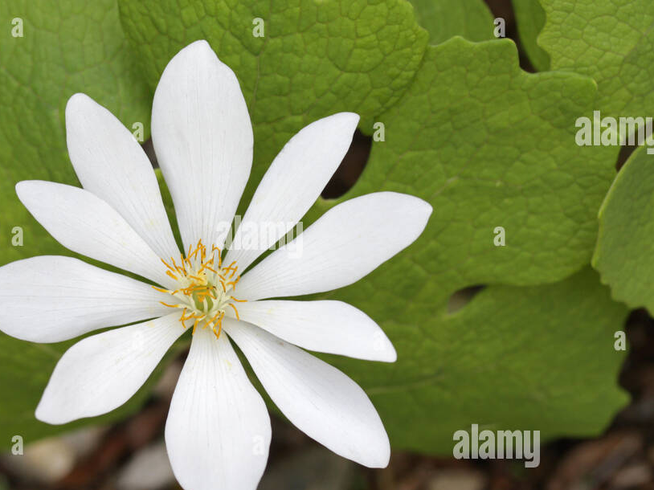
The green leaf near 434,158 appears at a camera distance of 0.16 meters.
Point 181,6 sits 0.15 meters from the camera.
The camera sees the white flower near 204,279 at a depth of 0.15 meters.
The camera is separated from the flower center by 0.15 meters.
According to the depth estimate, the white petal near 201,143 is 0.15 meters from the camera.
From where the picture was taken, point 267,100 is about 0.16 meters away.
